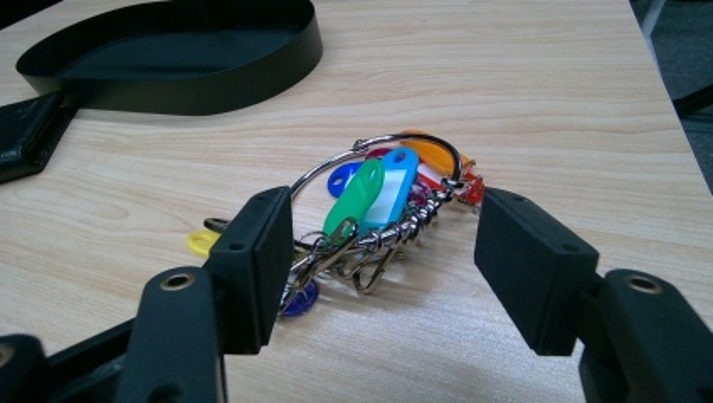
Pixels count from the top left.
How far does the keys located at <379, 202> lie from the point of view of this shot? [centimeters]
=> 15.5 cm.
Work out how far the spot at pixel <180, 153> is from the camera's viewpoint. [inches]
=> 9.3 in.
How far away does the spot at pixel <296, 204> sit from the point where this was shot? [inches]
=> 7.4 in.
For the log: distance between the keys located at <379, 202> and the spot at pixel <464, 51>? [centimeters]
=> 17.4 cm.
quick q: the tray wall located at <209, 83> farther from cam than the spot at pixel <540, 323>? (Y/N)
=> Y.
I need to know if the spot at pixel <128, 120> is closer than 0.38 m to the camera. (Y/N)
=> Y.
